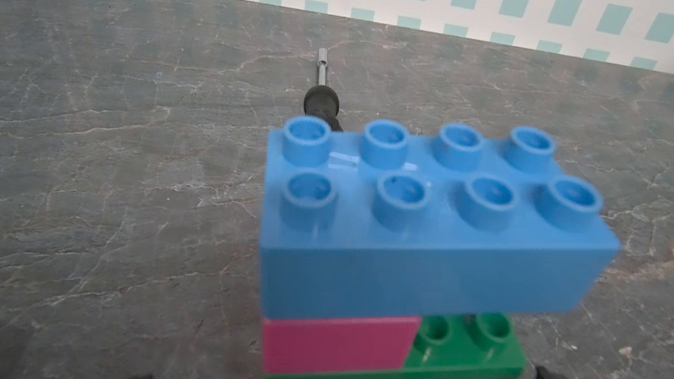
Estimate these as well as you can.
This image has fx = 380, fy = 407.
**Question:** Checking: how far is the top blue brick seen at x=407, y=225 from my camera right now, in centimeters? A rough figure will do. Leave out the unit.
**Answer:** 6

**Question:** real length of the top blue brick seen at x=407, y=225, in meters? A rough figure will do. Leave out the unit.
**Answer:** 0.06

